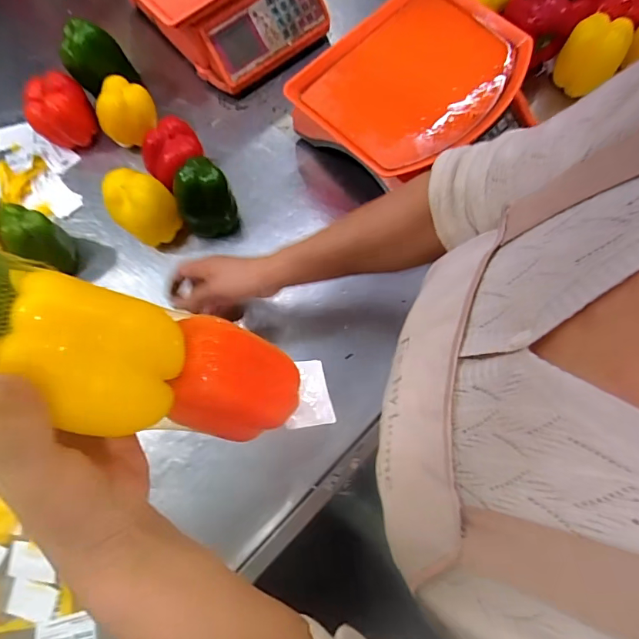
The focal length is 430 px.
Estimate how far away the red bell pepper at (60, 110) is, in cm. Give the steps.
Edges: (61, 71), (61, 147)
Physical span ≈ 11.5 cm
Span in pixels = 147 − 71 = 76 px
Distance = focal length × physical span ÷ span in pixels = 430 × 11.5 ÷ 76 = 65.1 cm
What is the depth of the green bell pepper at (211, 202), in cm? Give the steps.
Edges: (190, 158), (220, 238)
Physical span ≈ 11.8 cm
Span in pixels = √((220 − 190)² + (238 − 158)²) = 85 px
Distance = focal length × physical span ÷ span in pixels = 430 × 11.8 ÷ 85 = 59.7 cm
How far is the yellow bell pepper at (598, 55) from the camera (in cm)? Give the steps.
Edges: (620, 17), (571, 99)
Physical span ≈ 14.6 cm
Span in pixels = √((620 − 571)² + (99 − 17)²) = 96 px
Distance = focal length × physical span ÷ span in pixels = 430 × 14.6 ÷ 96 = 65.4 cm
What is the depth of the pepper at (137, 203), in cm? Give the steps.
Edges: (103, 177), (179, 234)
Physical span ≈ 13.0 cm
Span in pixels = √((179 − 103)² + (234 − 177)²) = 95 px
Distance = focal length × physical span ÷ span in pixels = 430 × 13.0 ÷ 95 = 58.8 cm
